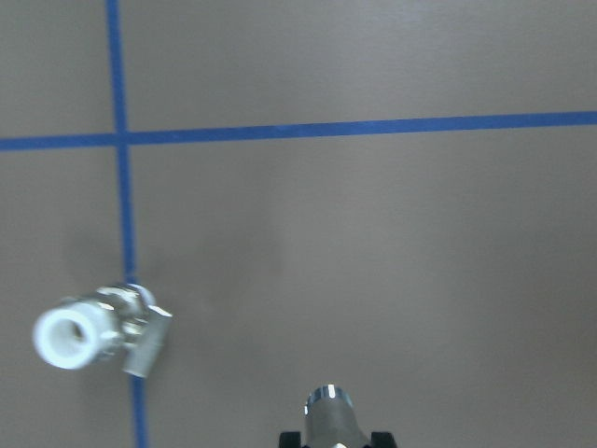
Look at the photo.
> So how far away from us is the point at (289, 115) in this picture, in mm? A rough figure will do.
336
> Could you check if the point at (423, 433) is closer to the camera than 700 mm? Write 1 for yes and 0 for no.
1
> The point at (211, 189) — depth, in mm? A rough figure will do.
339
